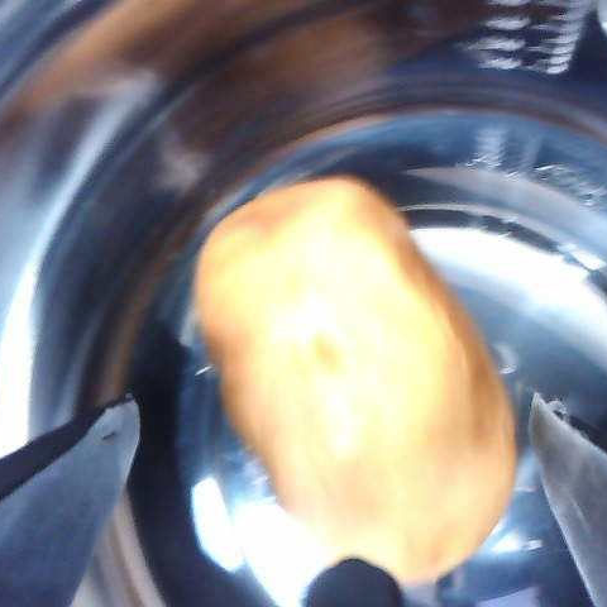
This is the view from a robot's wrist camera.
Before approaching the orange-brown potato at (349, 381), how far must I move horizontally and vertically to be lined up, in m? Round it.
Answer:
0.00 metres right, 0.03 metres up.
